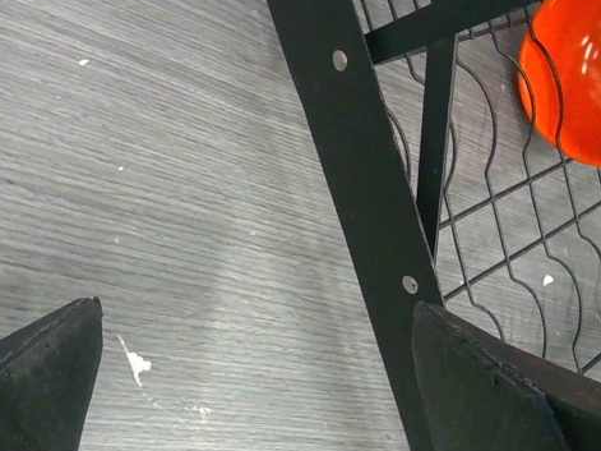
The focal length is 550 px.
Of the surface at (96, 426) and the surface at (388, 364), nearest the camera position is the surface at (96, 426).
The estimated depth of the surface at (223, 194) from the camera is 25.3 cm.
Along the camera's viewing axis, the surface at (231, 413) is 24.9 cm out.
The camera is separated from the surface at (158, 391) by 23.1 cm.
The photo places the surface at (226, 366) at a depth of 24.9 cm.
